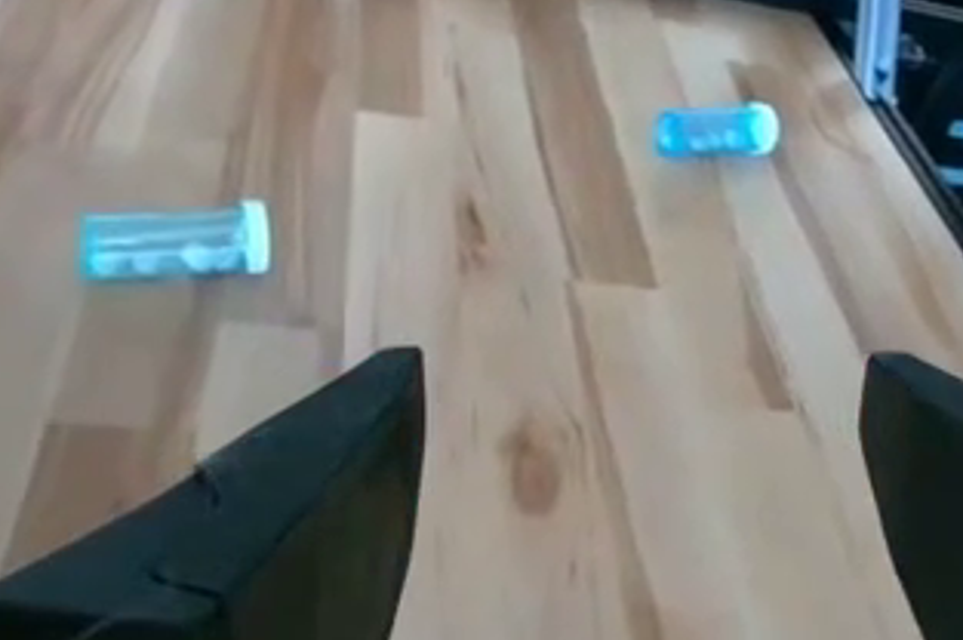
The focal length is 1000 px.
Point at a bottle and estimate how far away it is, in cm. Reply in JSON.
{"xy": [192, 244], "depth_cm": 35.9}
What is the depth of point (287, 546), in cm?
6.5
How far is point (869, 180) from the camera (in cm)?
55.5
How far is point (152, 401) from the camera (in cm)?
31.7
